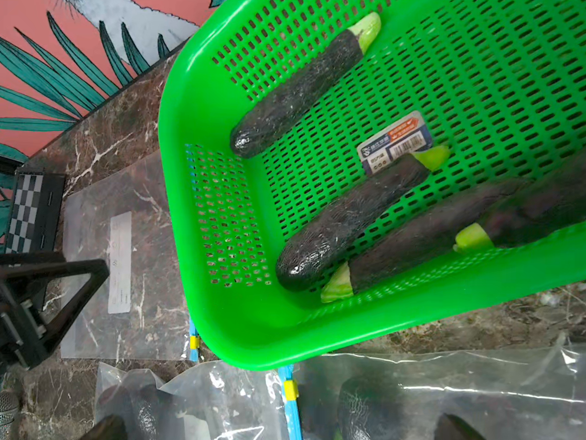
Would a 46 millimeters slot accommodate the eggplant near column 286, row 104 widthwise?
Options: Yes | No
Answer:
Yes
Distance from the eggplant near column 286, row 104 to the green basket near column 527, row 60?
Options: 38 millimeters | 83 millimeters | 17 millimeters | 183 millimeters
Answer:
183 millimeters
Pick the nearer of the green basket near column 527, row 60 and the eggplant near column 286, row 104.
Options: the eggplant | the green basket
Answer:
the green basket
